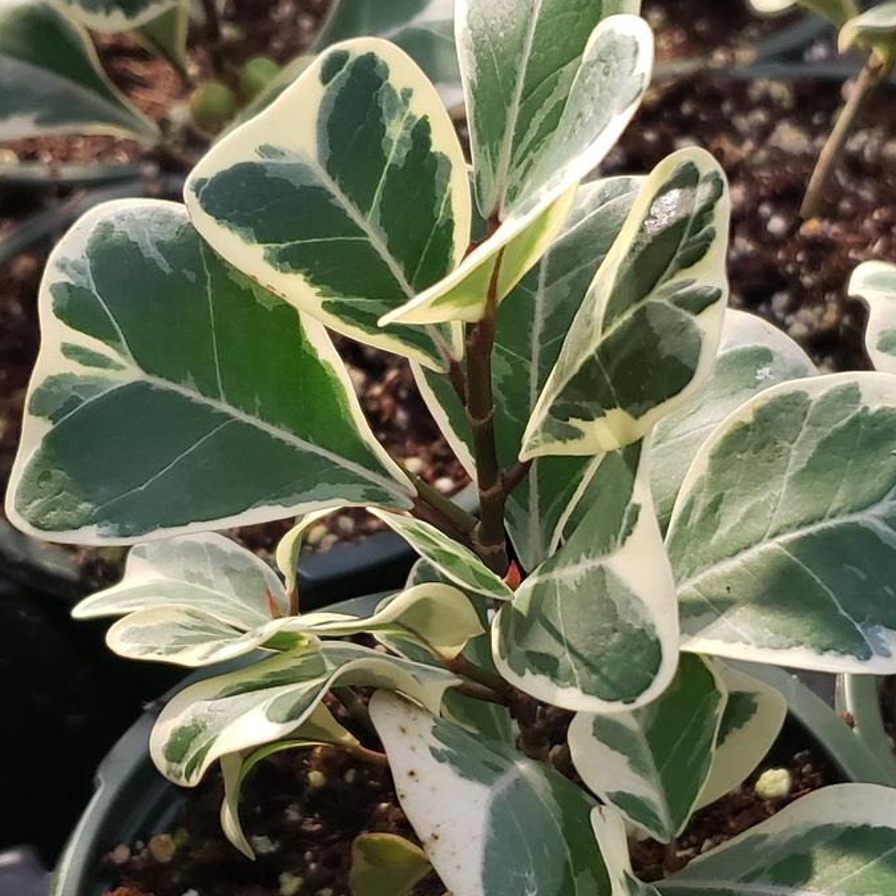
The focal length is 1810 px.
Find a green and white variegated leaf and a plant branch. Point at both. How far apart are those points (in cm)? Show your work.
Green and white variegated leaf: pixel (180, 392), depth ≈ 26.2 cm
Plant branch: pixel (843, 132), depth ≈ 40.9 cm
Gap in the image plane ≈ 13.5 cm
Depth gap = 40.9 − 26.2 = 14.7 cm
Total distance = √(gap in the image plane² + depth gap²) = √(13.5² + 14.7²) = 20.0 cm
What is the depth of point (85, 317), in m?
0.258
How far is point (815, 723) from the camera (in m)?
0.319
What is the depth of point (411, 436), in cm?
41.1
